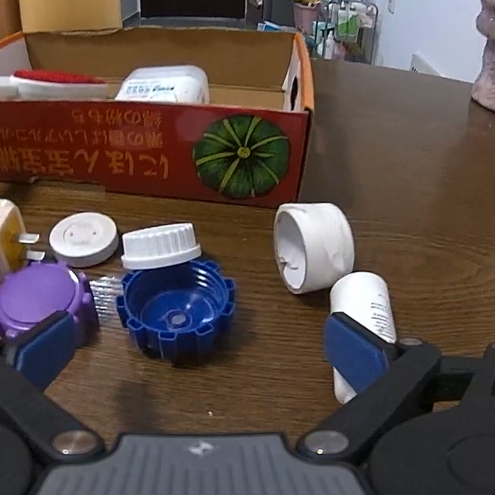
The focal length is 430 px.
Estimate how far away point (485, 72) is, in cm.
45.5
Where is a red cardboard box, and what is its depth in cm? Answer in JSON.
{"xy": [98, 151], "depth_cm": 27.0}
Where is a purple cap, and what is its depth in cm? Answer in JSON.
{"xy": [41, 301], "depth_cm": 18.8}
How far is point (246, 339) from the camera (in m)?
0.195
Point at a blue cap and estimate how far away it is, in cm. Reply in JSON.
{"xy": [176, 312], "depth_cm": 19.7}
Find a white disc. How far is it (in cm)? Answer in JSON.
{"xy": [84, 240], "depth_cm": 23.6}
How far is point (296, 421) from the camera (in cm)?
15.9
